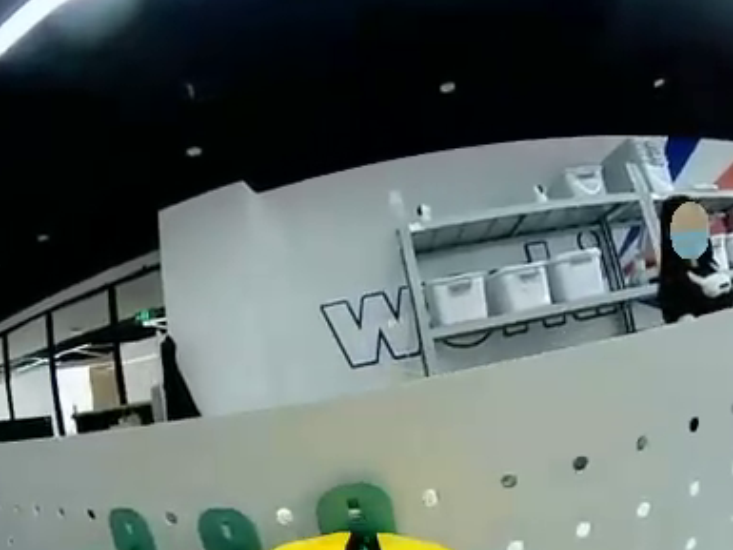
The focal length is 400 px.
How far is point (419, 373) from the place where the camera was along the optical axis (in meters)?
2.540

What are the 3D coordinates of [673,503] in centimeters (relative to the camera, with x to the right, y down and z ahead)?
(11.7, 7.8, 10.0)

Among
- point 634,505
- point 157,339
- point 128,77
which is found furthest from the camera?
point 157,339

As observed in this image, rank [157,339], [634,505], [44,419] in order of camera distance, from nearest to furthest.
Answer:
[634,505]
[44,419]
[157,339]

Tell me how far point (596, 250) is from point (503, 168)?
101.7 cm

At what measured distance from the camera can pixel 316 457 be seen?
121 millimetres

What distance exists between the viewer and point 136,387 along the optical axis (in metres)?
3.177

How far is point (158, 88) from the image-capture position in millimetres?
1854

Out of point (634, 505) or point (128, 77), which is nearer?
point (634, 505)

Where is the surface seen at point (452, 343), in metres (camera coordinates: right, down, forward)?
(0.555, 0.433, 2.533)

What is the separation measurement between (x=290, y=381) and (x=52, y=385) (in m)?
2.951

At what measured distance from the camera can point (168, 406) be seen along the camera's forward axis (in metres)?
2.244

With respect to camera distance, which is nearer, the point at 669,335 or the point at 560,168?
the point at 669,335

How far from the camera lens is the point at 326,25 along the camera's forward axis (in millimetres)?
1770

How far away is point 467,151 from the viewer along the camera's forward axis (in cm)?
280.7

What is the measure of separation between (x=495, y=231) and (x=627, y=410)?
2.378 metres

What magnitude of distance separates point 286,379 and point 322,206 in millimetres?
1216

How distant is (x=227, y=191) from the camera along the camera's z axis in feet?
9.165

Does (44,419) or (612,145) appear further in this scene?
(612,145)

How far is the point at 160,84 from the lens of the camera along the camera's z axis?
1833mm

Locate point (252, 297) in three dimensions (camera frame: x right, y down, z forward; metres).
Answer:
(-0.753, 0.138, 2.591)

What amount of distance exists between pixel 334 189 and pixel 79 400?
3.295 metres

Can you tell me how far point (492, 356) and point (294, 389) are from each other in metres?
1.319
